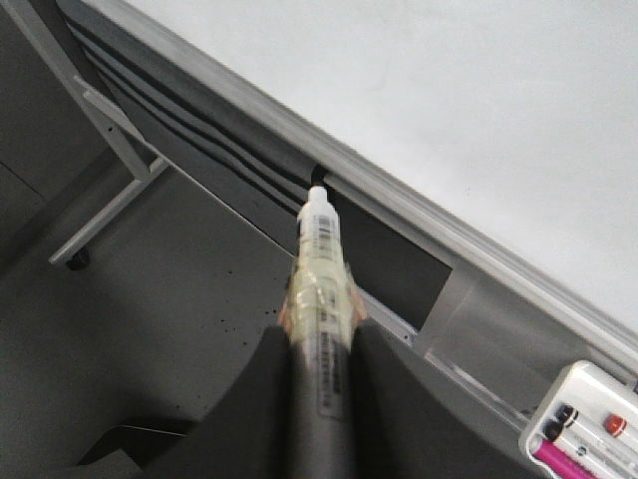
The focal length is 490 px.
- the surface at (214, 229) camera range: 1.225 m.
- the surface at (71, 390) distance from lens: 1.088 m.
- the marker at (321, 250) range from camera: 0.141 m.
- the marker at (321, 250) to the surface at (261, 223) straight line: 0.537 m.
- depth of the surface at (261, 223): 0.671 m.
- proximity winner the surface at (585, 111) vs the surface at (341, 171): The surface at (585, 111).
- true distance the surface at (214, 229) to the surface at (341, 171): 0.965 m.
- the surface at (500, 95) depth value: 0.236 m.
